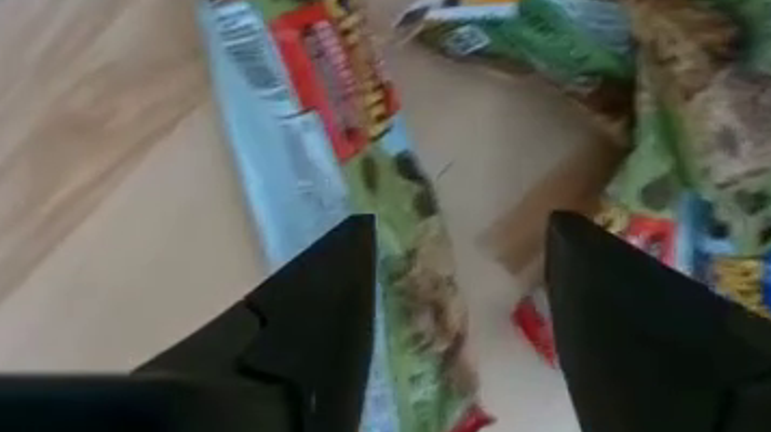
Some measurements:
What's the left-right separation from the fingertips to the red-edged bar at (322,163)? 2.6 cm to the left
Along the approach vector, what's the offset from the TCP to the red-edged bar at (322,163)? about 3.5 cm
